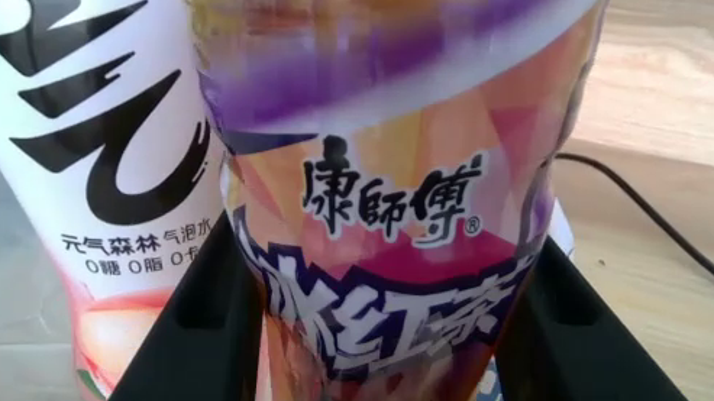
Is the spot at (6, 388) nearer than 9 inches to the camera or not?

yes

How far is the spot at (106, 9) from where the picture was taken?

about 2.9 inches

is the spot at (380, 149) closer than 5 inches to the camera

yes

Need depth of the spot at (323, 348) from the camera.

about 3.3 inches

